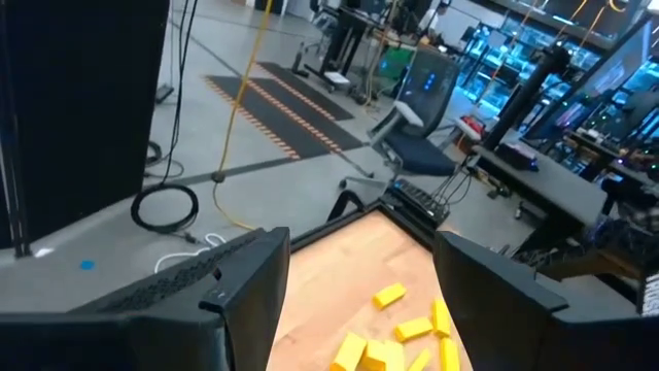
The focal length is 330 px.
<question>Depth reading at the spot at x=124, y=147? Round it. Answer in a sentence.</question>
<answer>Along the camera's viewing axis, the spot at x=124, y=147 is 1.4 m out.</answer>
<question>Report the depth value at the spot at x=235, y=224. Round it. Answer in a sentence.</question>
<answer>Seen from the camera, the spot at x=235, y=224 lies at a depth of 1.8 m.</answer>
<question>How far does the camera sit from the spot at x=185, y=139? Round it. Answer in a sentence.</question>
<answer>As far as I can tell, the spot at x=185, y=139 is 2.3 m from the camera.</answer>
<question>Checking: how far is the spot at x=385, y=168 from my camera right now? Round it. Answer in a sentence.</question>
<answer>Looking through the camera, the spot at x=385, y=168 is about 3.0 m away.</answer>
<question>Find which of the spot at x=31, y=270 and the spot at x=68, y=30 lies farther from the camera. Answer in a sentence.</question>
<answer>Of the spot at x=31, y=270 and the spot at x=68, y=30, the more distant from the viewpoint is the spot at x=31, y=270.</answer>
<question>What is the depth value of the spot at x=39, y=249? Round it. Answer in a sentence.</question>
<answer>From the viewpoint of this photo, the spot at x=39, y=249 is 1.3 m away.</answer>
